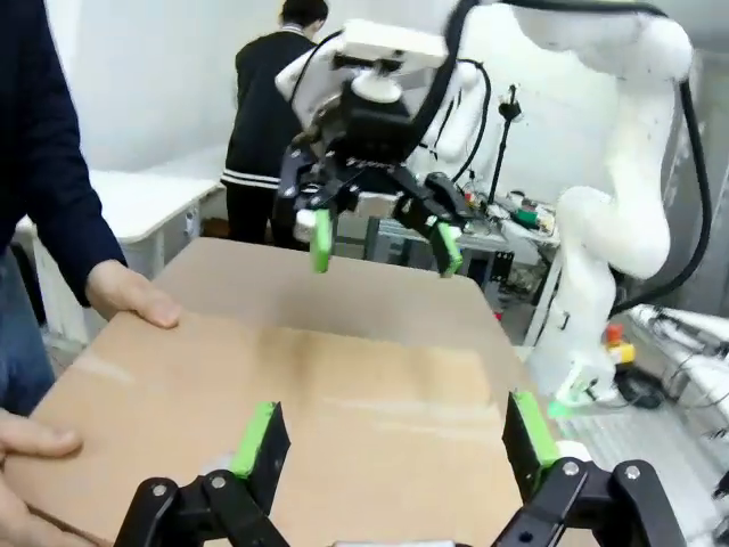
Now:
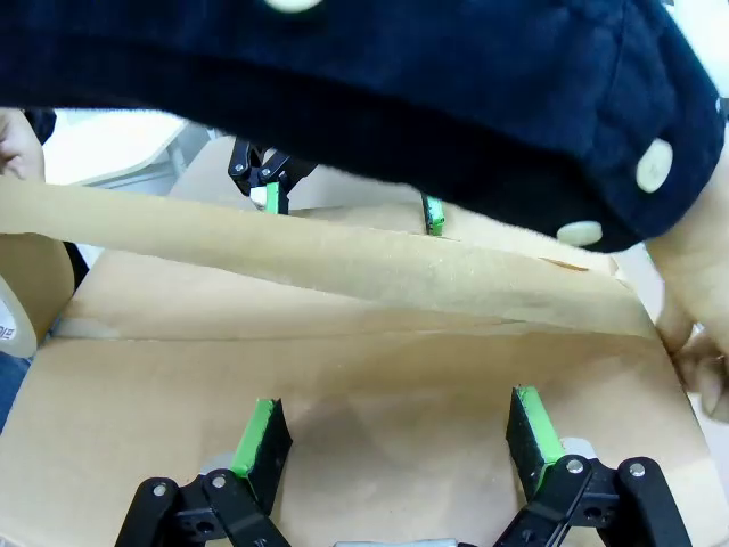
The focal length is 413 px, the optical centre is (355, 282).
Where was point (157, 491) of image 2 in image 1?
on the gripper
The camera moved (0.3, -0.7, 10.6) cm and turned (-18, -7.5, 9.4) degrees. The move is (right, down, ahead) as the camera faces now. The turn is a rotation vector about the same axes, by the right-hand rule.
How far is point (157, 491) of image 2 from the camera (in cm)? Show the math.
Same point in image 1: it moves with the camera, so can't triangulate
Depth by eye ≈ 9.7 cm
